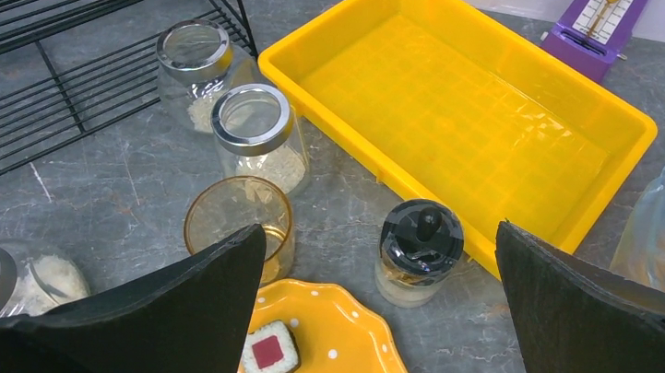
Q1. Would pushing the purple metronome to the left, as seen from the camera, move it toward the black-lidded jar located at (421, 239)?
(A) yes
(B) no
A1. A

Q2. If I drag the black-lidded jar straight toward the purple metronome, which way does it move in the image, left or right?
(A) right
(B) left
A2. A

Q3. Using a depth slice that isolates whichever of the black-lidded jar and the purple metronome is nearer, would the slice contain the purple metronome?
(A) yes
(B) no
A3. B

